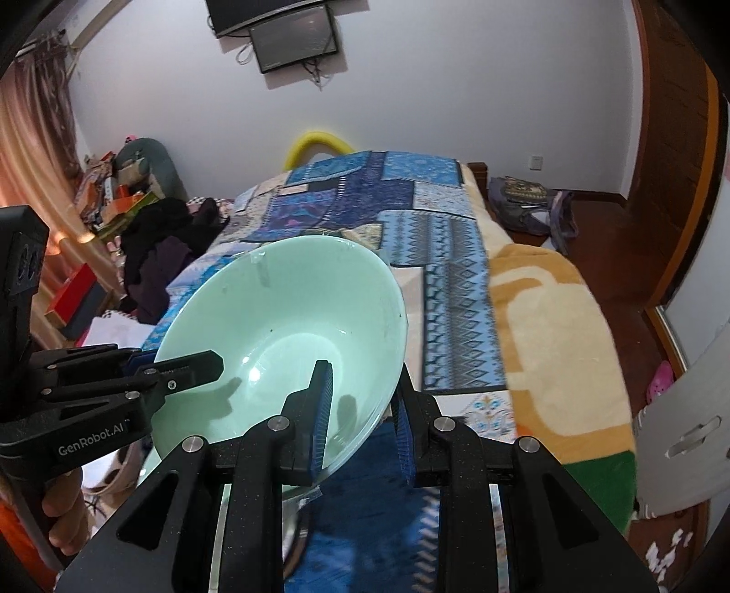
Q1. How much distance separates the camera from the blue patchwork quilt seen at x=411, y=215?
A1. 496 millimeters

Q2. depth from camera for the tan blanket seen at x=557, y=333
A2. 238 millimeters

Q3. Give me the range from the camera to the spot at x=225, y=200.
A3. 910 millimeters

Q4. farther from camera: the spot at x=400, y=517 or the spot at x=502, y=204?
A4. the spot at x=502, y=204

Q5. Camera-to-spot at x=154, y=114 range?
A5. 1048 millimeters

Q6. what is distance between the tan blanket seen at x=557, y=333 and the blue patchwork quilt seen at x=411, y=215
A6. 341 millimeters

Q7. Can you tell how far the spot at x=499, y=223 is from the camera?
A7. 1261 millimeters

